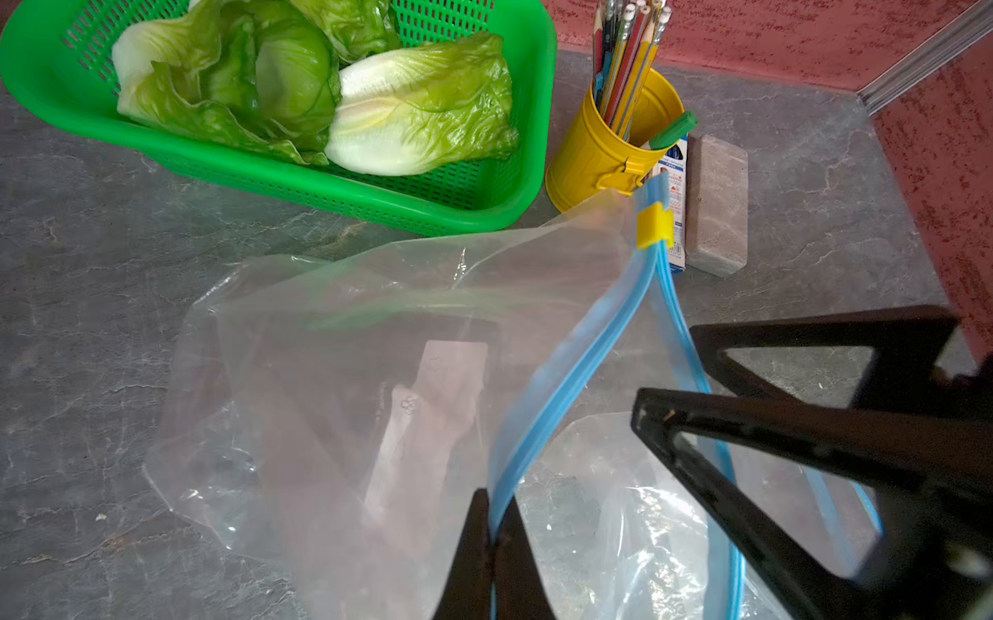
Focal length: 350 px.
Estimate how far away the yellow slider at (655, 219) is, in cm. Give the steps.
True span ≈ 1.2 cm
Edge pixels: (655, 203), (655, 243)
Span in pixels = 243 - 203 = 40 px
Depth = focal length · true span / span in pixels = 350 · 1.2 / 40 = 10.5 cm
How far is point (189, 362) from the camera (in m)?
0.28
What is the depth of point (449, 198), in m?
0.37
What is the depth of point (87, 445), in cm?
25.4
